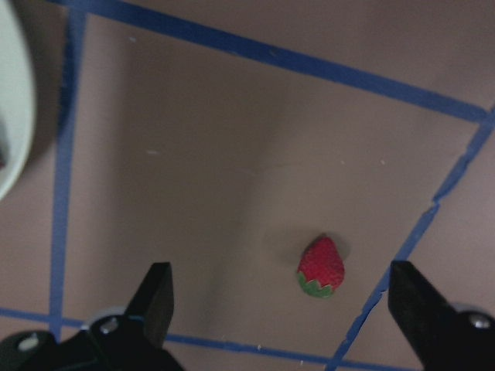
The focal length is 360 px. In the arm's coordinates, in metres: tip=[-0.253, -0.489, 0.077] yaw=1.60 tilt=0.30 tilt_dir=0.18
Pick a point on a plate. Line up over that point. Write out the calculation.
Plate: pixel (18, 100)
Where the gripper would land: (267, 183)
Error right in the picture ≈ -0.124 m
Error up in the picture ≈ 0.065 m
Picture right, in the arm's axes = (cos(yaw), sin(yaw)) = (cos(1.60), sin(1.60)) = (-0.029, 1.000)
Picture up, in the arm's axes = (-sin(yaw), cos(yaw)) = (-1.000, -0.029)
Move = error right × picture right + error up × picture up = -0.124 × (-0.029, 1.000) + 0.065 × (-1.000, -0.029) = (-0.061, -0.126) m
Target = tip + move = (-0.253, -0.489) + (-0.061, -0.126) = (-0.314, -0.615) m
Length of the move = √((-0.061)² + (-0.126)²) = 0.140 m
Lined up to begin with (within 0.02 m)? 0.140 ≥ 0.02, so no
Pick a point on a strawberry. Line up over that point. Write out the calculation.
Strawberry: pixel (320, 270)
Where the gripper would land: (267, 183)
Error right in the picture ≈ 0.032 m
Error up in the picture ≈ -0.053 m
Picture right, in the arm's axes = (cos(yaw), sin(yaw)) = (cos(1.60), sin(1.60)) = (-0.029, 1.000)
Picture up, in the arm's axes = (-sin(yaw), cos(yaw)) = (-1.000, -0.029)
Move = error right × picture right + error up × picture up = 0.032 × (-0.029, 1.000) + (-0.053) × (-1.000, -0.029) = (0.052, 0.034) m
Target = tip + move = (-0.253, -0.489) + (0.052, 0.034) = (-0.201, -0.455) m
Length of the move = √(0.052² + 0.034²) = 0.062 m
Lined up to begin with (within 0.02 m)? 0.062 ≥ 0.02, so no
